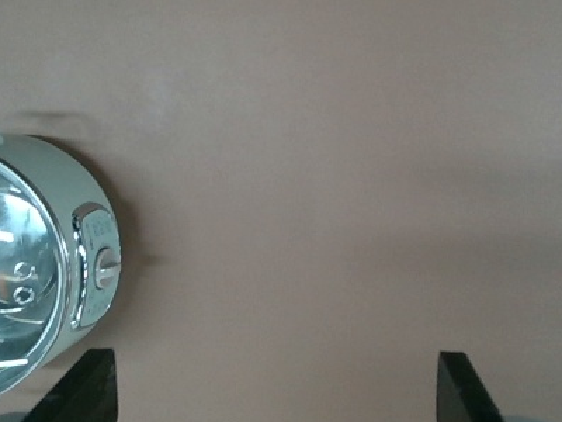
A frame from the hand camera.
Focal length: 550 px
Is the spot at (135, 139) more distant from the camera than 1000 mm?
no
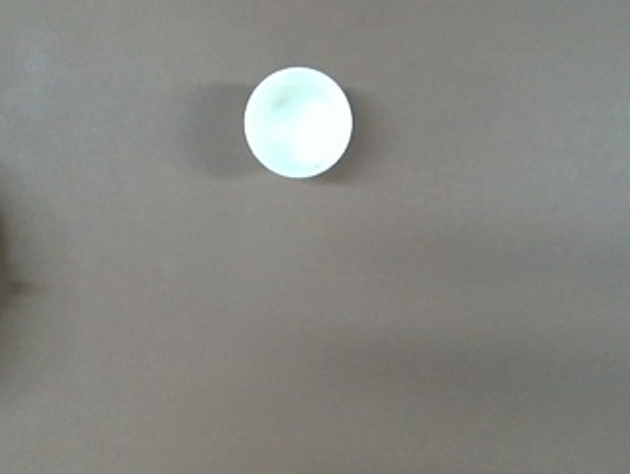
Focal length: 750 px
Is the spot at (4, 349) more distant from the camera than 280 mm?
yes
